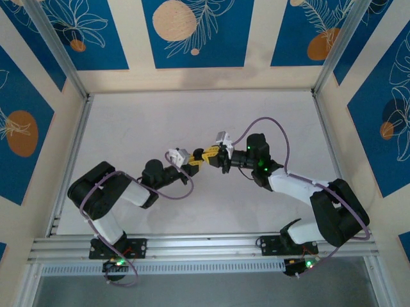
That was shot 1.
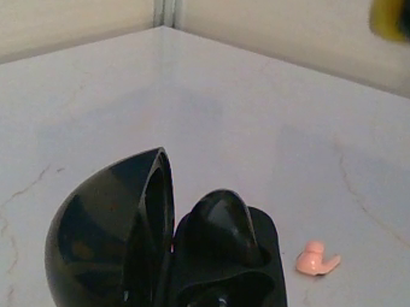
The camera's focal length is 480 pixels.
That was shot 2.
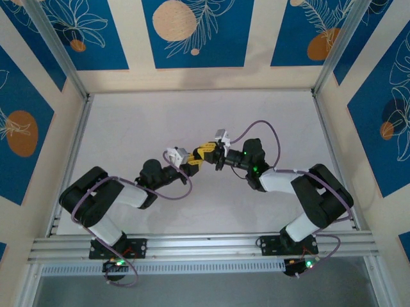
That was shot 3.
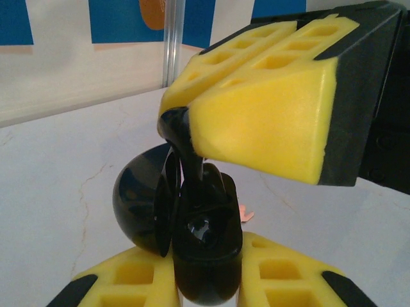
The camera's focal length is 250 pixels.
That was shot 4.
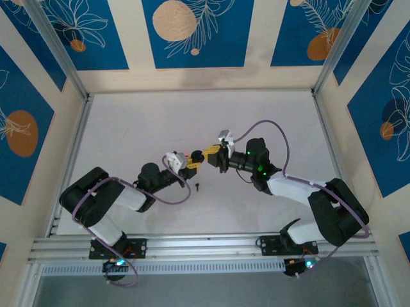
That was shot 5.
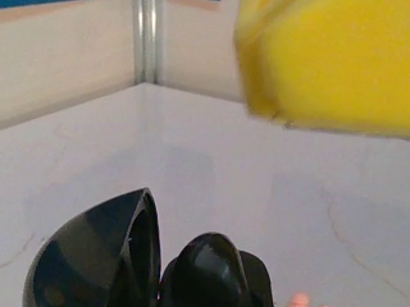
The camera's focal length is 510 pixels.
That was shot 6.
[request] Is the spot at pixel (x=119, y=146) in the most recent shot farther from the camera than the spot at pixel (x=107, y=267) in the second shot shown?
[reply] yep
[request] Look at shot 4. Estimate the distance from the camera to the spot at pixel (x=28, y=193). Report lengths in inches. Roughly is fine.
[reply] around 12 in
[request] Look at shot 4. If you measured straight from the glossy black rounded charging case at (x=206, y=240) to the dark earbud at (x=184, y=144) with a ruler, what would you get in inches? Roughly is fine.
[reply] around 1 in
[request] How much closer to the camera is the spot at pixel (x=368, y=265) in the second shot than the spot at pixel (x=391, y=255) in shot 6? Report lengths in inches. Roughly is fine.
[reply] 3 in
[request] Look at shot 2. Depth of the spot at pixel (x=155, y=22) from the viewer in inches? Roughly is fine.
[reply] around 33 in
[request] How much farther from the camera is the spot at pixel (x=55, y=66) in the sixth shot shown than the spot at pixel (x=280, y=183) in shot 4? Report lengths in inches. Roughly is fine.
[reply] 12 in
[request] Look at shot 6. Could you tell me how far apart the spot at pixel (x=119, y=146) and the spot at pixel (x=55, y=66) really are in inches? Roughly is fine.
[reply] around 8 in
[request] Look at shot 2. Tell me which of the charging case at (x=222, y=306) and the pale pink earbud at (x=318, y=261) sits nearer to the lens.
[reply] the charging case
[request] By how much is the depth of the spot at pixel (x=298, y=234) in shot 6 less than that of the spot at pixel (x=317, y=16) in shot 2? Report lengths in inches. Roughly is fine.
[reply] 11 in
